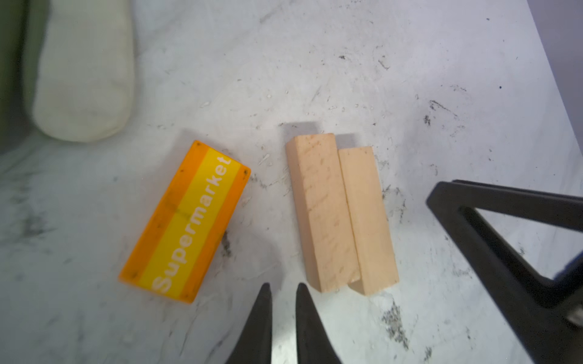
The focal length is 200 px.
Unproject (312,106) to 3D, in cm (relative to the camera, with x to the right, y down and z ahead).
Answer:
(1.6, -4.3, 12.9)

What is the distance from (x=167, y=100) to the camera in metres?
0.101

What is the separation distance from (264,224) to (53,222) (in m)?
0.085

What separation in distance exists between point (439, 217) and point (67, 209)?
0.577 ft

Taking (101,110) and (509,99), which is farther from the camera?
(509,99)

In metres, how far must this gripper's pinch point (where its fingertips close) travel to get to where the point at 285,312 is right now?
0.019

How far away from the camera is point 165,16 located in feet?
0.348

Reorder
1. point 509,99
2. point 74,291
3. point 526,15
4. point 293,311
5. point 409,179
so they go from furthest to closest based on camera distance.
point 526,15 → point 509,99 → point 409,179 → point 293,311 → point 74,291

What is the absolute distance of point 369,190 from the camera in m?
0.118

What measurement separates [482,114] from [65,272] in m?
0.308

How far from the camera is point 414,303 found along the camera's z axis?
0.136m

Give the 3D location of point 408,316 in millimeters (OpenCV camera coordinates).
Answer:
(80, 83, 133)

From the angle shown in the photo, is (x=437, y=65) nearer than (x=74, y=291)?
No

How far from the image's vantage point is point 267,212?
111 millimetres

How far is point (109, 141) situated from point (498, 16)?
1.234 feet

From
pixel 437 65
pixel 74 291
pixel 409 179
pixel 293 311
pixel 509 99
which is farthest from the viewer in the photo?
pixel 509 99

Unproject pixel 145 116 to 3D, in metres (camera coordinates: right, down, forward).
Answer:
(-0.066, -0.028, 0.097)

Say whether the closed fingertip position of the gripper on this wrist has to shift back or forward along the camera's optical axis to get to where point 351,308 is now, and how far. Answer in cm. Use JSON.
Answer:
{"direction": "forward", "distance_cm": 2.6}

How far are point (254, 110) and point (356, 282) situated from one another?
106mm

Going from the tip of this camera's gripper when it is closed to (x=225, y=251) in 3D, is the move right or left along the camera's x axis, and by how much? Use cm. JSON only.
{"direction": "left", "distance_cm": 2.9}

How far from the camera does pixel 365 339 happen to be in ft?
0.395

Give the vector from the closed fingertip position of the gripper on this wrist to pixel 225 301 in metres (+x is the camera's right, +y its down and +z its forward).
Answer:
(-0.028, 0.004, 0.004)

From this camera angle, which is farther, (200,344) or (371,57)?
(371,57)

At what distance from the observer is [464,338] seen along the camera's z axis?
0.483 ft

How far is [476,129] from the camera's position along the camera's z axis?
0.611ft

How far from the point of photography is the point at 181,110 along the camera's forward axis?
0.103m

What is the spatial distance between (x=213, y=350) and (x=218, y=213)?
2.35 inches
